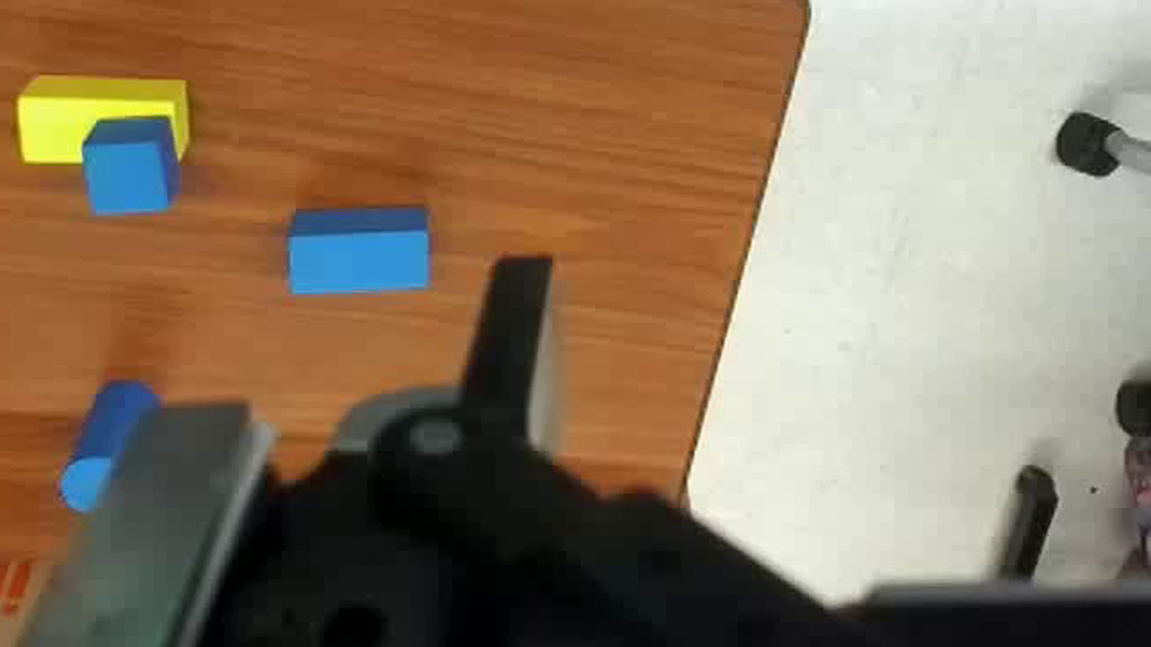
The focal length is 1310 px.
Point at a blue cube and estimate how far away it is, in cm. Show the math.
Position in the image: (359, 246)
Edge pixels: (290, 253), (429, 248)
Apparent size = sqrt((429 - 290)**2 + (253 - 248)**2) = 139 px
True size ~ 5.8 cm
Depth = focal length * true size / apparent size = 1310 * 5.8 / 139 = 54.7 cm
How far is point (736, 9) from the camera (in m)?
0.576
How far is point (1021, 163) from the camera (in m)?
1.486
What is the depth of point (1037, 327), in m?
1.579
